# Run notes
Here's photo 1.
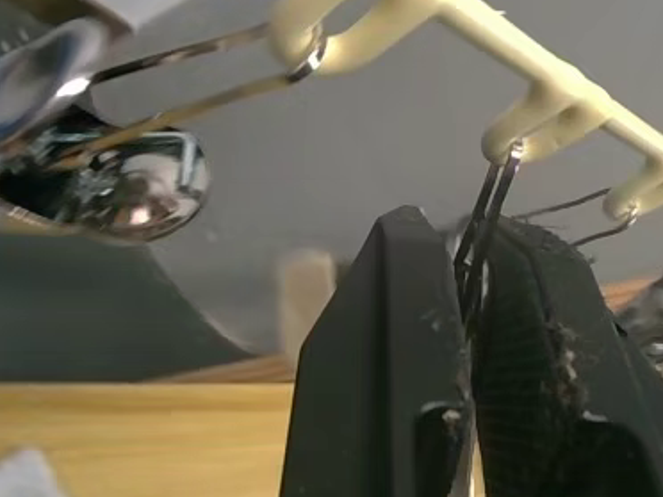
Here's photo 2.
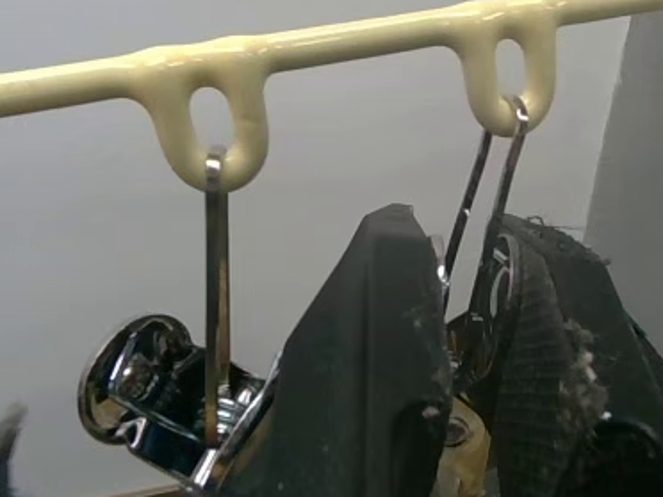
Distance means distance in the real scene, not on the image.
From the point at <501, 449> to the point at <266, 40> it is 6.5 centimetres.
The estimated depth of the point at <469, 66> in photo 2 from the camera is 10.8 centimetres.
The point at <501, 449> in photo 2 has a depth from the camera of 7.9 centimetres.
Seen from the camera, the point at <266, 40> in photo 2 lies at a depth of 10.4 centimetres.
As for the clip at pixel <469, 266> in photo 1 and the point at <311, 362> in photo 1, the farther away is the clip at pixel <469, 266> in photo 1.
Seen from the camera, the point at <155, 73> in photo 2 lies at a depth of 9.8 centimetres.
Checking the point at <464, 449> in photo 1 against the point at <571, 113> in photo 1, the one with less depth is the point at <464, 449> in photo 1.
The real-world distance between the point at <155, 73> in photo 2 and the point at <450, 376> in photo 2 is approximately 5.9 centimetres.
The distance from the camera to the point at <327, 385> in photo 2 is 7.0 centimetres.
